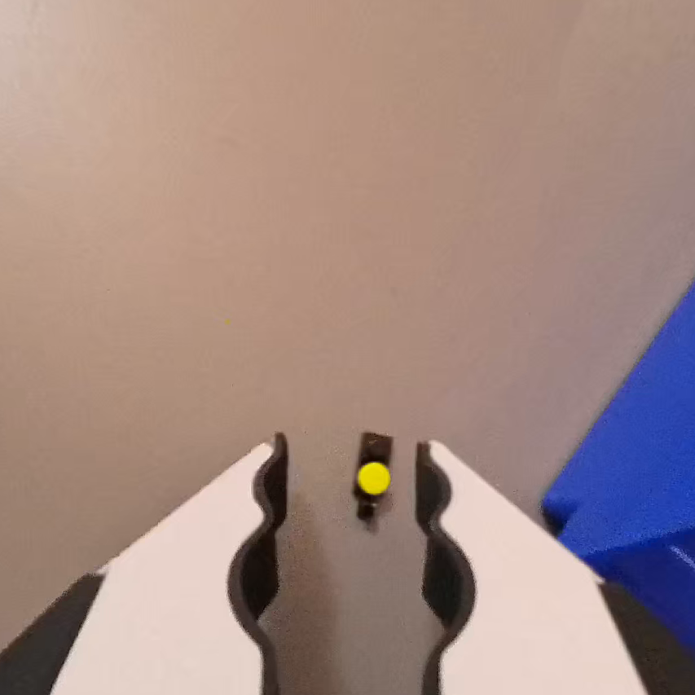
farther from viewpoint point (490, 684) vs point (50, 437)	Point (50, 437).
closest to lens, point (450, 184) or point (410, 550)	Point (410, 550).
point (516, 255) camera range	0.193 meters.
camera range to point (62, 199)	0.168 meters.
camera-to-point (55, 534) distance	0.149 meters.
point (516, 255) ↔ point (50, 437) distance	0.131 meters.
